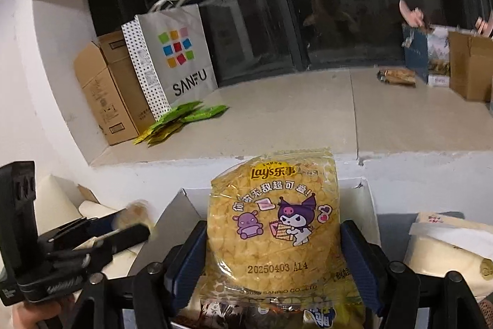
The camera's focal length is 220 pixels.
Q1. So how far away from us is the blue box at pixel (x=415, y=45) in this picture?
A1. about 445 mm

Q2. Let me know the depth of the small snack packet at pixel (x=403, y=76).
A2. about 444 mm

